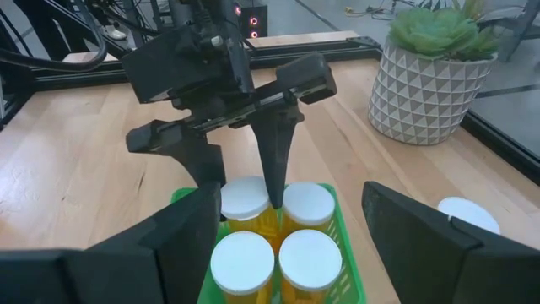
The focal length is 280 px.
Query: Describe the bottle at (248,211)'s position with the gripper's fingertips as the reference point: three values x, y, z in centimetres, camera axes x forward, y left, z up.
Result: (11.4, 2.6, -3.0)
